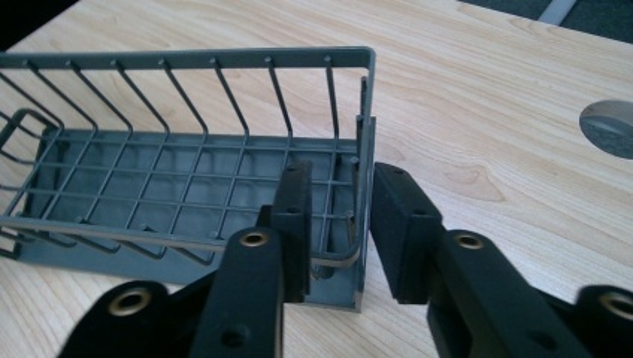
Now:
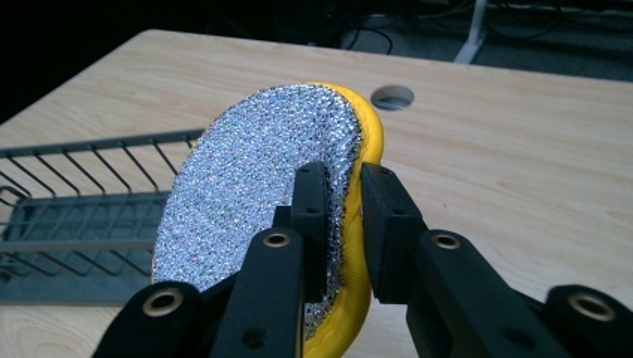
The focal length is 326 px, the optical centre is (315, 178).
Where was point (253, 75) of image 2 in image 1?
[356, 39]
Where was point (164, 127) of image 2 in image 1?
[220, 119]
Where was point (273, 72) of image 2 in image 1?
[392, 39]
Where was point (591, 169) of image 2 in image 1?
out of view
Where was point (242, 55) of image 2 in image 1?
[335, 0]
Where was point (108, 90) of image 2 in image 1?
[129, 33]
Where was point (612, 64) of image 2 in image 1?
out of view
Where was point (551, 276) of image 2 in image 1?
out of view
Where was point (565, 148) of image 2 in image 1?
out of view
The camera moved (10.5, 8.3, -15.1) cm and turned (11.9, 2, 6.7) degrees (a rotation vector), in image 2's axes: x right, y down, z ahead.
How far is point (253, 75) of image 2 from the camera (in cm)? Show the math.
Same point in image 1: (356, 39)
Lens distortion: small
With the camera's turn undone = (356, 39) rotated by (-11.9, -2, -6.7) degrees = (331, 111)
Disparity in x = 331 - 253 = 78 px
Pixels from centre = 331 - 315 = 16 px
Depth = (focal length * move right - pixels from centre * move ahead) / disparity = (326 * 10.5 - 16 * (-15.1)) / 78 = (3423 - (-241.6)) / 78 = 3664.6 / 78 = 47.0 cm
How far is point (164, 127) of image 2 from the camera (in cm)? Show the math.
Same point in image 1: (220, 119)
Lens distortion: small
With the camera's turn undone = (220, 119) rotated by (-11.9, -2, -6.7) degrees = (206, 199)
Disparity in y = 199 - 127 = 72 px
Pixels from centre = 199 - 178 = 21 px
Depth = (focal length * move down - pixels from centre * move ahead) / disparity = (326 * 8.3 - 21 * (-15.1)) / 72 = (2705.8 - (-317.1)) / 72 = 3022.9 / 72 = 42.0 cm
